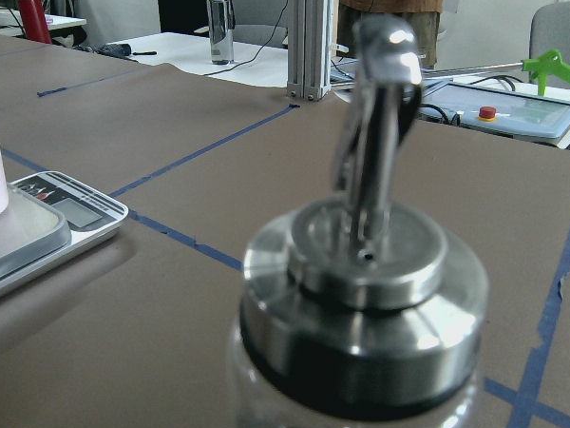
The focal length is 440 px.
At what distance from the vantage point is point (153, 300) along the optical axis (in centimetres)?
32.3

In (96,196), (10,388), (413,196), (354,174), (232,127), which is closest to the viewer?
(354,174)

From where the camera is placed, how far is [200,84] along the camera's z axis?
0.804 metres

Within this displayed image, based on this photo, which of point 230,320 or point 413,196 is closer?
point 230,320

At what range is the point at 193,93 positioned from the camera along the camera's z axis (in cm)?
75.9

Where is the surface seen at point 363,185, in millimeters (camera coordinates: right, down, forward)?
(15, -5, 83)

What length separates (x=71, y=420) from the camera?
9.52 inches

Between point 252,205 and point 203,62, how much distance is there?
108.0 centimetres

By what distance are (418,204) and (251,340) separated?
1.234 feet

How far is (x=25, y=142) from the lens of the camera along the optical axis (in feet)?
1.901

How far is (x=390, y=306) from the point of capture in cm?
7.9

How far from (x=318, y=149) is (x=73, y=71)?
0.626 metres

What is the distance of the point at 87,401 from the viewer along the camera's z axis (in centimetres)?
25.2

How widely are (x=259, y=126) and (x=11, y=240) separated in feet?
1.203

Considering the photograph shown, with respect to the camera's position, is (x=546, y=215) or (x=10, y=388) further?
(x=546, y=215)

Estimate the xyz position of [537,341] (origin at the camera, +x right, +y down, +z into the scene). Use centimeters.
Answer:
(16.3, 8.3, 28.6)

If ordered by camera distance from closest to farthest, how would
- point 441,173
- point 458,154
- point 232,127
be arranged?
point 441,173 < point 458,154 < point 232,127

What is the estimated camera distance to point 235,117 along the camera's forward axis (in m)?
0.653

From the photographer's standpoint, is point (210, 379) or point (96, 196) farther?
point (96, 196)

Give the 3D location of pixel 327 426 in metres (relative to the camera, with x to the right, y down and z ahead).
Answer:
(0.008, 0.041, 0.085)

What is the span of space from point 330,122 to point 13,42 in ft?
3.314

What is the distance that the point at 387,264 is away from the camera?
8.2 centimetres

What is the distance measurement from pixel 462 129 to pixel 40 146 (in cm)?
56.3
